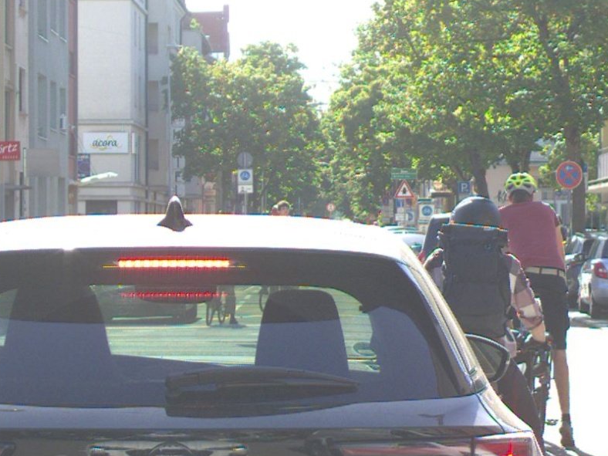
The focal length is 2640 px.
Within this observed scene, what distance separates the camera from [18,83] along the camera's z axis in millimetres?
67373

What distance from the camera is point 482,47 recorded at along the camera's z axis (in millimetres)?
59711

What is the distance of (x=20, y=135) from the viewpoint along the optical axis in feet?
221

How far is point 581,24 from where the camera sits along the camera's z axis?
58485mm

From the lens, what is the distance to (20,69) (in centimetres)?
6744

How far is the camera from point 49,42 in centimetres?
7339
